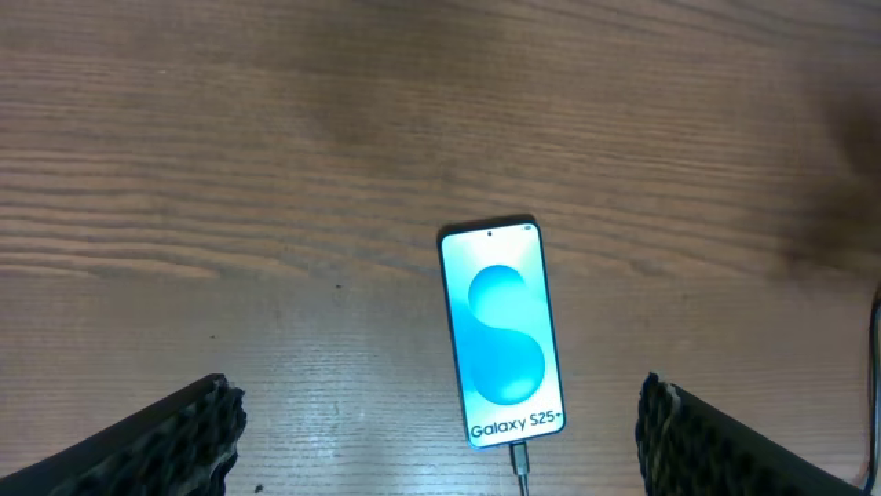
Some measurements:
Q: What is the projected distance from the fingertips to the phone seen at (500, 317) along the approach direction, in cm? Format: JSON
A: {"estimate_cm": 19.5}
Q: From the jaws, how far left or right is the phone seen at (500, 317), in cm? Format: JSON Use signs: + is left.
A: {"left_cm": -4.0}
